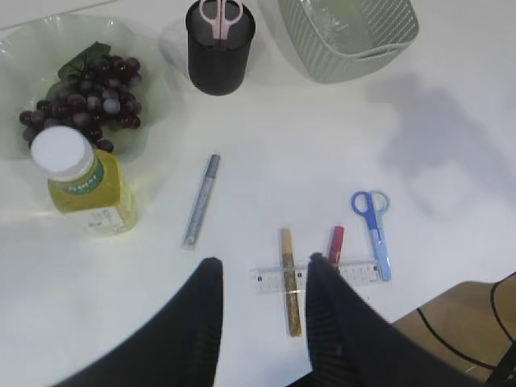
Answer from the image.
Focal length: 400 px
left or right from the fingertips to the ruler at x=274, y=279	right
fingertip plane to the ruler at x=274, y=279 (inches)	12.3
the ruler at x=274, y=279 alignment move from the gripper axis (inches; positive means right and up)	[0.6, -8.5]
